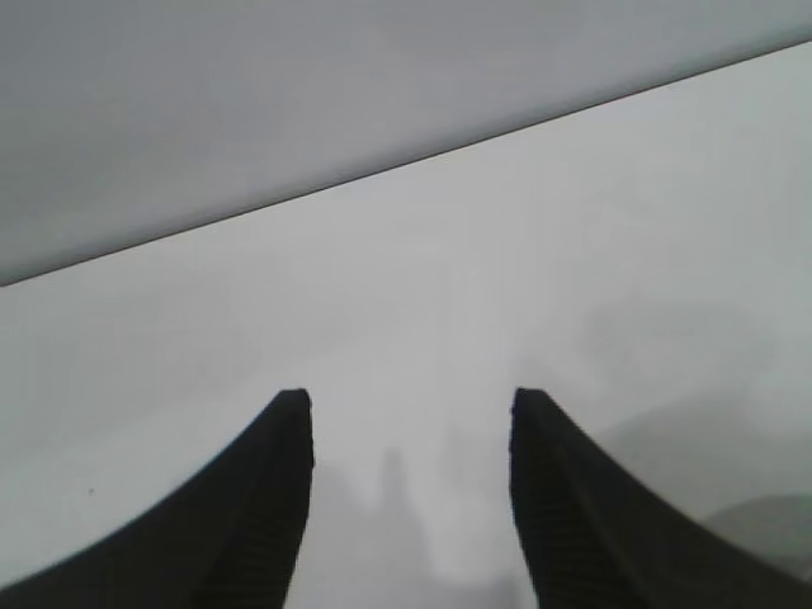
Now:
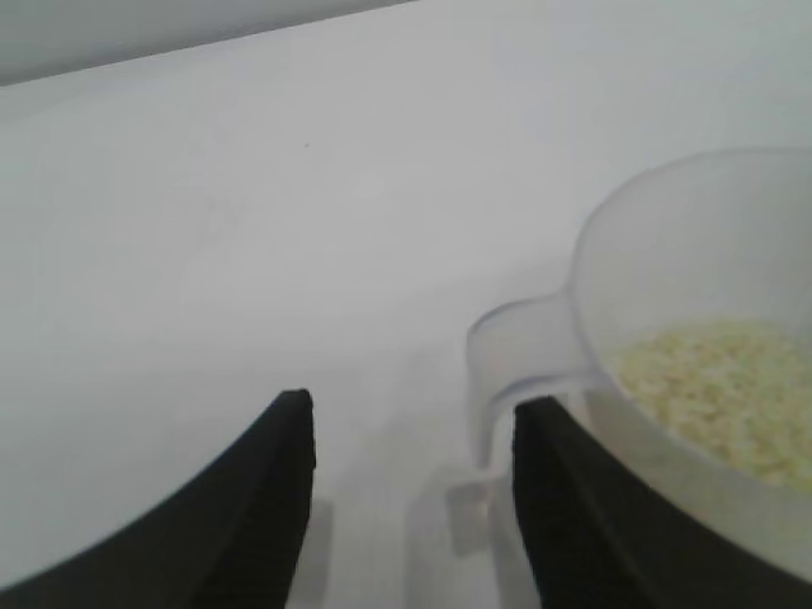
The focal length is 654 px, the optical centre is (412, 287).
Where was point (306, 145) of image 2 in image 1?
[86, 508]
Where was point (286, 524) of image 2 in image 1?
on the gripper
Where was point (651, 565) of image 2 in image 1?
on the gripper
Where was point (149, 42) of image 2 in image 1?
out of view
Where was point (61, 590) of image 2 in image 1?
on the gripper
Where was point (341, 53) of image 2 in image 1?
[109, 338]
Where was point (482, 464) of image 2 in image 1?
out of view
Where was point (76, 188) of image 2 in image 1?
out of view
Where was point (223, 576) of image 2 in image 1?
on the gripper
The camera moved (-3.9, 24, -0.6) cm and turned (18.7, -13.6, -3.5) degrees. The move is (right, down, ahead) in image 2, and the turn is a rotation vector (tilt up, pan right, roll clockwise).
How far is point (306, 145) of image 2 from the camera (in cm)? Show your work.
In image 1: (86, 508)
Lens distortion: small
Corrected for the turn = (86, 508) rotated by (-18.7, 13.6, 3.5) degrees = (205, 730)
Parallax in y = 730 - 145 = 585 px
Pixels from centre = 730 - 287 = 443 px
Depth = (focal length * move down - pixels from centre * move ahead) / parallax = (654 * 24 - 443 * (-0.6)) / 585 = (15696 - (-265.8)) / 585 = 15961.8 / 585 = 27.3 cm
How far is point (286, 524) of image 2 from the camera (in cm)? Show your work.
In image 1: it moves with the camera, so can't triangulate
Estimated depth ≈ 10.1 cm
